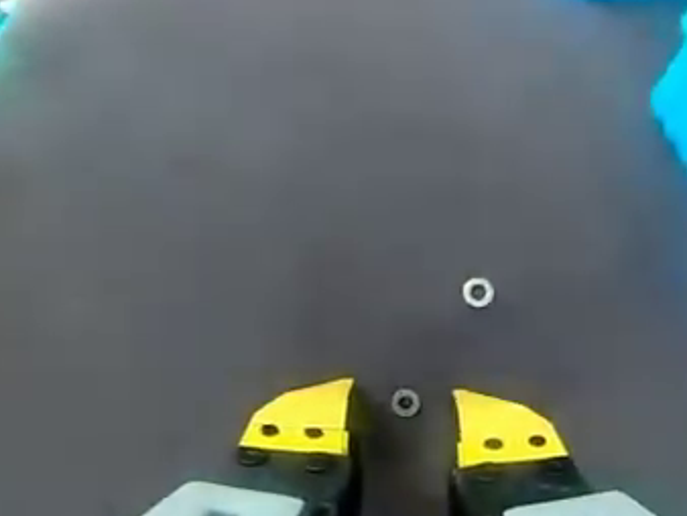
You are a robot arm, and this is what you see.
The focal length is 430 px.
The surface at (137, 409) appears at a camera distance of 135 millimeters.
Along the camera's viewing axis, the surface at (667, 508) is 101 millimeters out.
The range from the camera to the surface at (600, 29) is 155 millimeters.
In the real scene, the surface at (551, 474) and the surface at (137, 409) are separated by 130 millimeters, point to point.
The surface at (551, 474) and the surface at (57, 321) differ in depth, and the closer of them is the surface at (551, 474).
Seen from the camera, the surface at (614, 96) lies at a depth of 145 millimeters.
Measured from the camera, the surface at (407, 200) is 144 millimeters away.
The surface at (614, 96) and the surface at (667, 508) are 168 millimeters apart.
